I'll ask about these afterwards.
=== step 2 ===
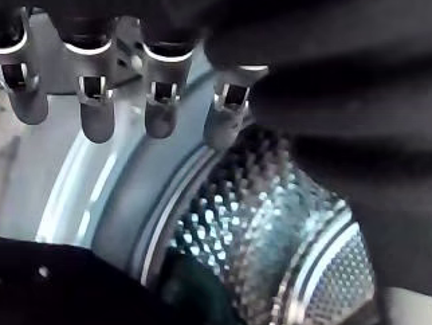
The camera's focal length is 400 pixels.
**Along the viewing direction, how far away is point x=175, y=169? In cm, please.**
39.8 centimetres

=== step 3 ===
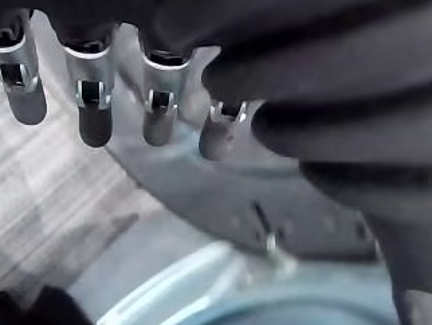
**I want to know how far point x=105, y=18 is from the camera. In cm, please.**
7.8 centimetres

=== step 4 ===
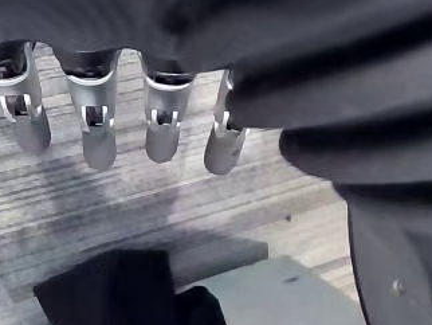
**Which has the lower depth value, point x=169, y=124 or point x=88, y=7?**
point x=88, y=7

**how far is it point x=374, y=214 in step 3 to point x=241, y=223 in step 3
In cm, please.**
25.0 centimetres

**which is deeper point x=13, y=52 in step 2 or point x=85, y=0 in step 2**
point x=13, y=52 in step 2

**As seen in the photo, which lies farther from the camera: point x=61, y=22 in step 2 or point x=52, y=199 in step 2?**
point x=52, y=199 in step 2

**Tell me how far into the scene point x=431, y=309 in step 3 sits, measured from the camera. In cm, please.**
8.9 centimetres

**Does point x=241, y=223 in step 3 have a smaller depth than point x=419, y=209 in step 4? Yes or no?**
no

